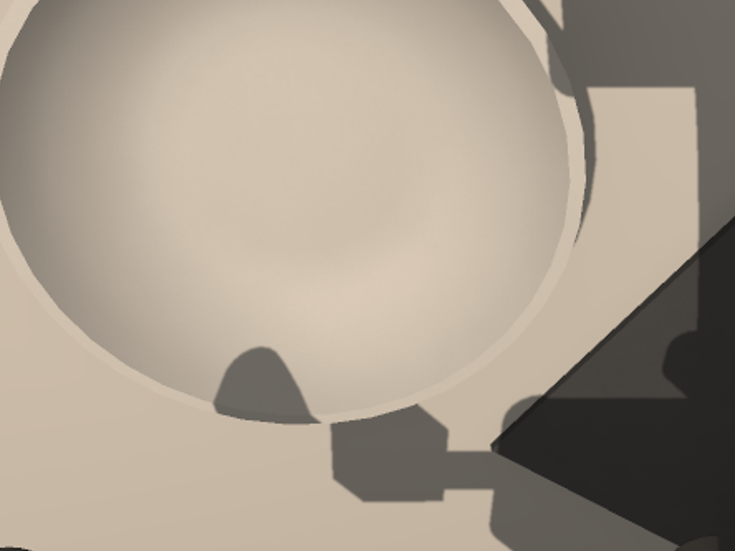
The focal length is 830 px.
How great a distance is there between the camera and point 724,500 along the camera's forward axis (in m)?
0.244

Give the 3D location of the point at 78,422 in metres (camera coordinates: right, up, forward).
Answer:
(-0.081, -0.041, 0.232)

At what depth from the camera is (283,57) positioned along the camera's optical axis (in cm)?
16.9

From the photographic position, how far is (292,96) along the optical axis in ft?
0.571

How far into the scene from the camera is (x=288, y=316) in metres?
0.200

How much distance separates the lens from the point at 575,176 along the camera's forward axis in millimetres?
158

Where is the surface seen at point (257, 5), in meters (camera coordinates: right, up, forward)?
(-0.021, 0.052, 0.163)

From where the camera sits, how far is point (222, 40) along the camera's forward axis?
16.8 cm

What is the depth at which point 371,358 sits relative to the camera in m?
0.197

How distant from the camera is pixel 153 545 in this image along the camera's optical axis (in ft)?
0.859

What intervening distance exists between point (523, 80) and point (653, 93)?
0.038m

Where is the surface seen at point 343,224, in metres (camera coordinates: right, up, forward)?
(-0.005, 0.012, 0.191)

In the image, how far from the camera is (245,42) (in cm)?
16.8
